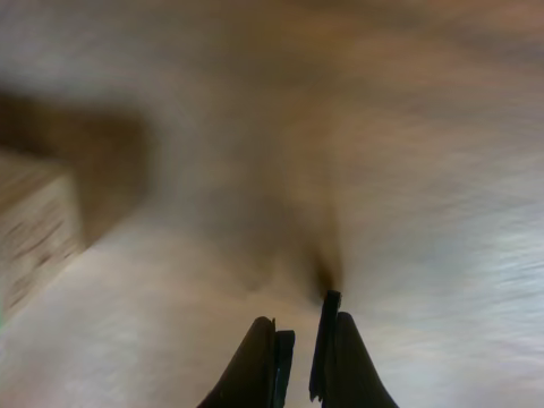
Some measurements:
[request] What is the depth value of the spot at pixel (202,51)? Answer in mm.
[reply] 75
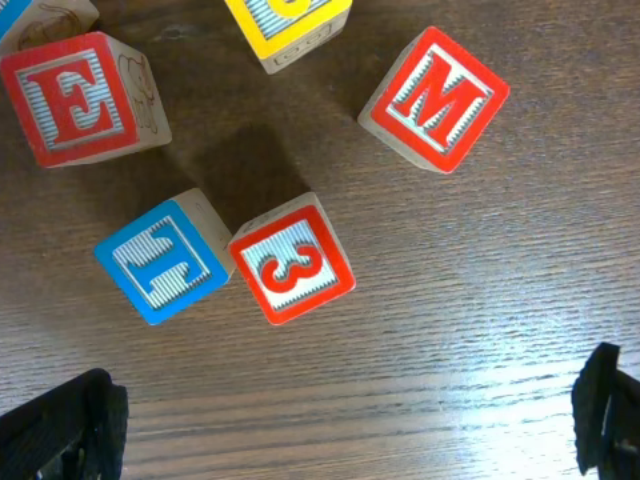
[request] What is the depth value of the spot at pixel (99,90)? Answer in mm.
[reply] 119
